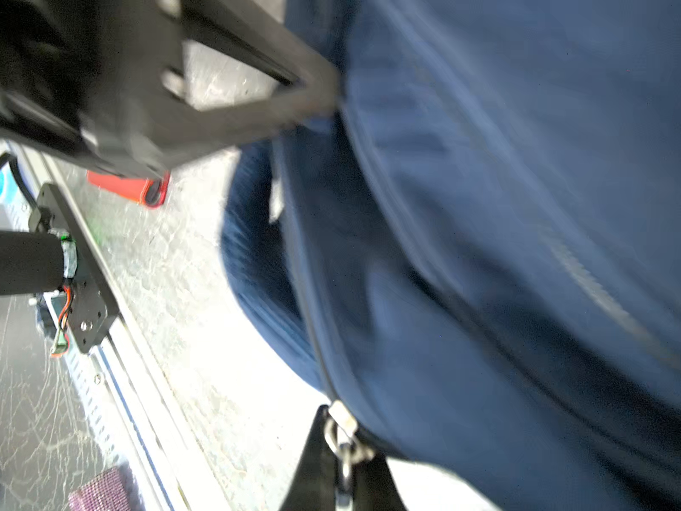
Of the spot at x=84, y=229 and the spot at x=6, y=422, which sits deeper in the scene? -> spot at x=6, y=422
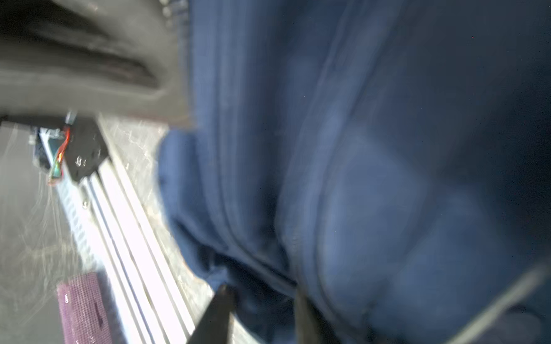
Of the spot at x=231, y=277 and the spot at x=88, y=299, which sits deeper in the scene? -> spot at x=88, y=299
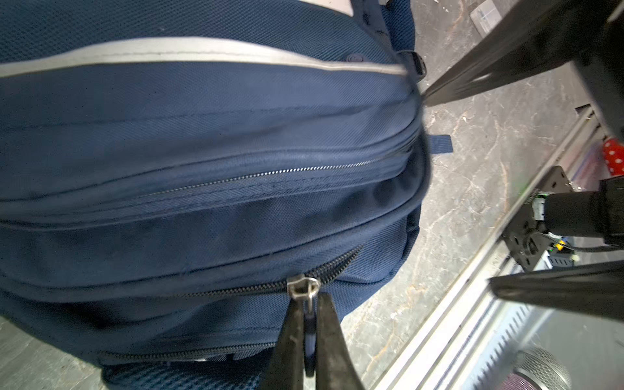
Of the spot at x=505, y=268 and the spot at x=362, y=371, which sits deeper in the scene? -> spot at x=505, y=268
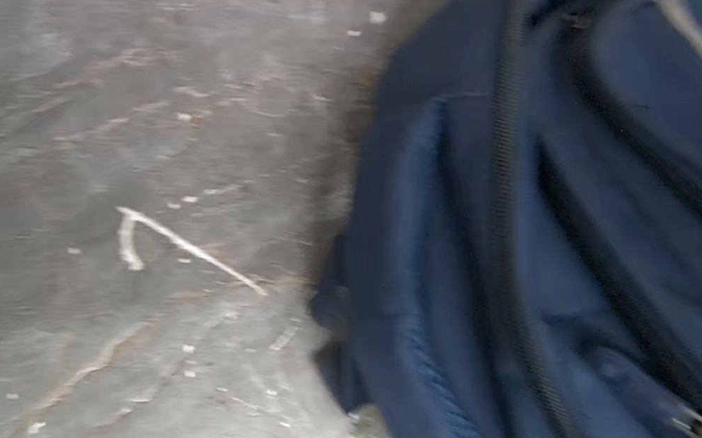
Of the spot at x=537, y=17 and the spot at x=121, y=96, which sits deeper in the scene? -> spot at x=537, y=17
